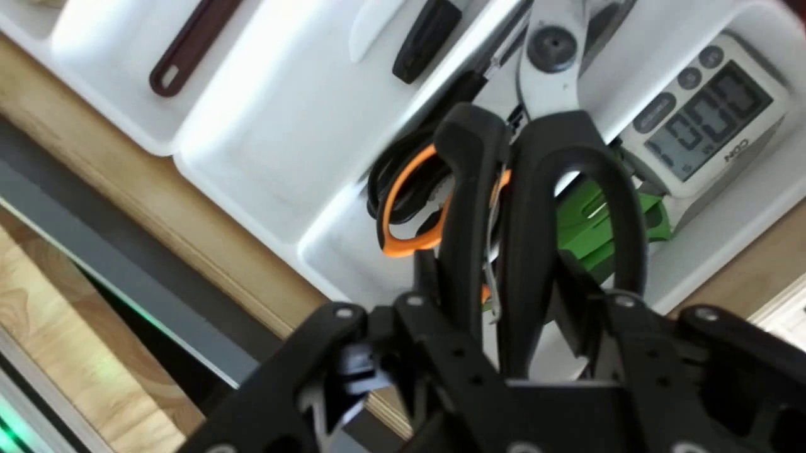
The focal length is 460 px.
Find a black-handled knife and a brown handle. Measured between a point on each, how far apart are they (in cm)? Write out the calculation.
Black-handled knife: at (429, 41), depth ≈ 27.0 cm
Brown handle: at (191, 47), depth ≈ 29.2 cm
Difference across the image ≈ 14.9 cm
Depth difference = 29.2 - 27.0 = 2.2 cm
Distance = √(difference across the image² + depth difference²) = √(14.9² + 2.2²) = 15.1 cm
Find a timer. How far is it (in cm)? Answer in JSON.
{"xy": [711, 107], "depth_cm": 26.3}
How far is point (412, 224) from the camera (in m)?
0.289
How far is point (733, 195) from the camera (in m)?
0.273
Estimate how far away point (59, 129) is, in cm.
27.1
